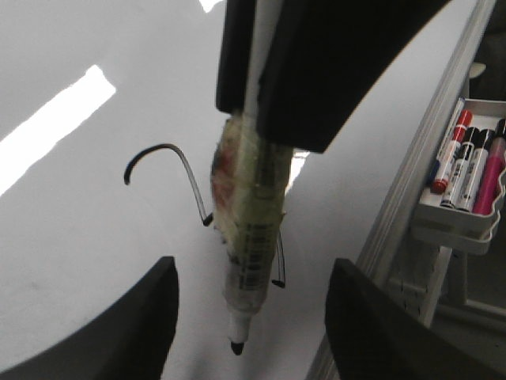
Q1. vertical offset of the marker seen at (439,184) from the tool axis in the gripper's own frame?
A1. Down by 8.9 cm.

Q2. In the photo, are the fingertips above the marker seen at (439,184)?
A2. Nope.

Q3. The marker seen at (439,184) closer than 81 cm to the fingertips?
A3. Yep.

